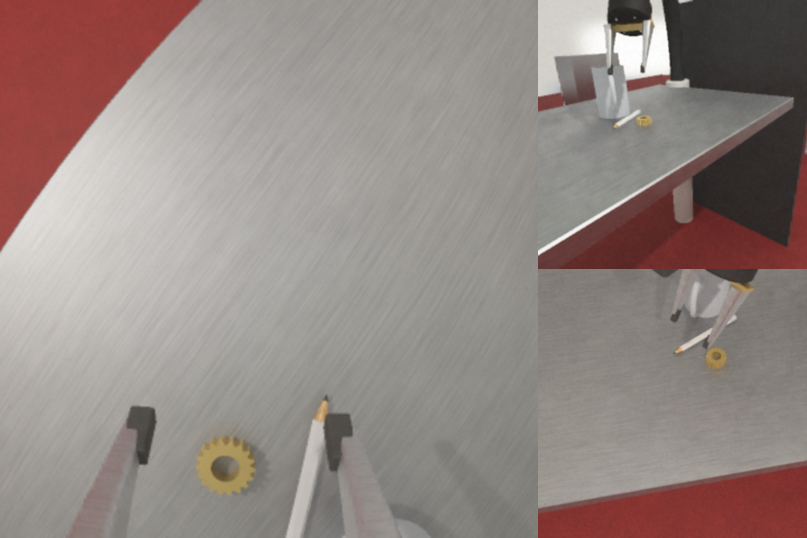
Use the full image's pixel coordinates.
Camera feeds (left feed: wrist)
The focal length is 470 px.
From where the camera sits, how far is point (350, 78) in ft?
0.874

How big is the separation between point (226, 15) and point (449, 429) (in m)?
0.287

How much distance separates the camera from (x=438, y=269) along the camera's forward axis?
10.12 inches

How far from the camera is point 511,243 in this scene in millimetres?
261

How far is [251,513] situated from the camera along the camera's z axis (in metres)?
0.240

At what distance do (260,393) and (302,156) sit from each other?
134mm

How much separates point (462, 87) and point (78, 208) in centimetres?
24.9

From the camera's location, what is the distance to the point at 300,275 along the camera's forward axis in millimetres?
254

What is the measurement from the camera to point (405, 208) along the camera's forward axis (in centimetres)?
26.0

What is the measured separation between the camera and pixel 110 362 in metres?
0.245

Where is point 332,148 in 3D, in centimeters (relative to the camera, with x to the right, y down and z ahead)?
(3.7, -6.9, 26.1)

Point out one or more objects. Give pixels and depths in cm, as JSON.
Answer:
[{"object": "gear", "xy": [226, 479], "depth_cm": 23.4}, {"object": "pencil", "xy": [308, 474], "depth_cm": 23.5}]

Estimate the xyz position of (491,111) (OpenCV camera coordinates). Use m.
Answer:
(0.144, -0.102, 0.269)

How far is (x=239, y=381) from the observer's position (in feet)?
0.810
